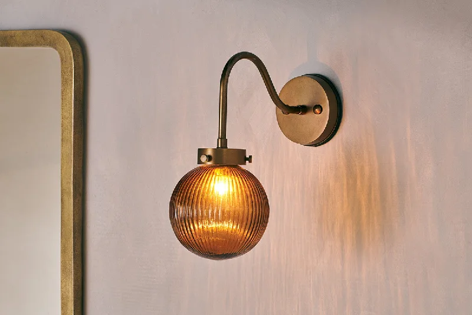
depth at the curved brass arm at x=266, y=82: 4.3 feet.
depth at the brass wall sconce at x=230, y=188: 4.0 feet.
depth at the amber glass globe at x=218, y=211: 4.0 feet.
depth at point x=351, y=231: 4.4 feet.
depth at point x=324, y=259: 4.5 feet.
